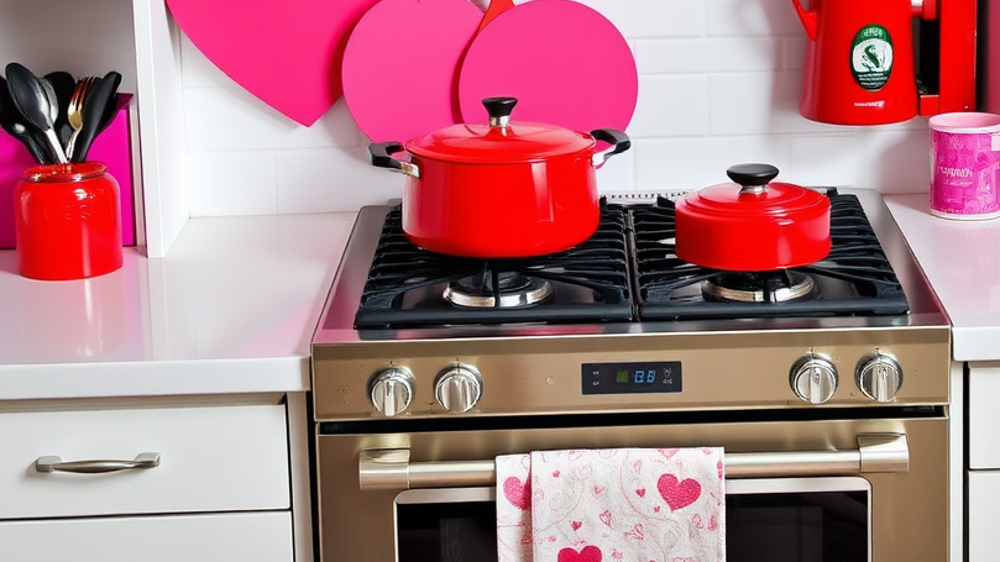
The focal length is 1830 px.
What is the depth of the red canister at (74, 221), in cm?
258.8
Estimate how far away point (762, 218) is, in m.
2.393
